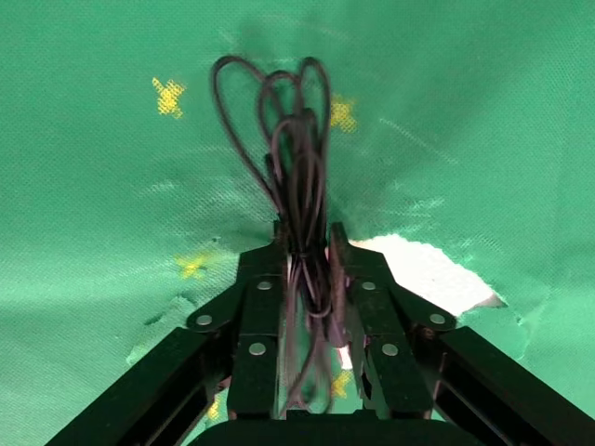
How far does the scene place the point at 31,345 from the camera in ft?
0.567

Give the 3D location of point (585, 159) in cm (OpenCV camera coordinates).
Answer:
(12.3, -2.7, 17.7)

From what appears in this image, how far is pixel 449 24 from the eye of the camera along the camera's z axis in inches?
6.21

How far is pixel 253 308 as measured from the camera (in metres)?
0.103

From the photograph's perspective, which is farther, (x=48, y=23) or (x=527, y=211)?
(x=527, y=211)

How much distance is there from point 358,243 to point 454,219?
4.3cm

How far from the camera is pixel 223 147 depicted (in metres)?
0.160

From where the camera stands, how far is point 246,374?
0.266ft

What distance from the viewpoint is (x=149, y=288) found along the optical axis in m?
0.172

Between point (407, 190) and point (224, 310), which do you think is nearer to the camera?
point (224, 310)

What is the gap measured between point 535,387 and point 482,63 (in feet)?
0.420

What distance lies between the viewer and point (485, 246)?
0.599 ft

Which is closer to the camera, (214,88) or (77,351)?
(214,88)

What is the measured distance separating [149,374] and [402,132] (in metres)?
0.131

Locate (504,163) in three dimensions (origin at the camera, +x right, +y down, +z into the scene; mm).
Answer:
(87, -25, 174)

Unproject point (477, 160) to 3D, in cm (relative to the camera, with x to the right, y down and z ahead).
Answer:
(7.5, -2.6, 17.2)

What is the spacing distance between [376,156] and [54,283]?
0.477 ft

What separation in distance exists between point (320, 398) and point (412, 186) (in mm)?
98

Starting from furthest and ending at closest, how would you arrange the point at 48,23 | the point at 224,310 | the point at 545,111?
1. the point at 545,111
2. the point at 48,23
3. the point at 224,310

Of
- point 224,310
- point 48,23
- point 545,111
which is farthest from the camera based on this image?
point 545,111

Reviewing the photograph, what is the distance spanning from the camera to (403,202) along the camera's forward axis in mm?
174

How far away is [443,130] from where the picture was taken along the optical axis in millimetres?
168

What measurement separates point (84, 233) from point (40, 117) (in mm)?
48
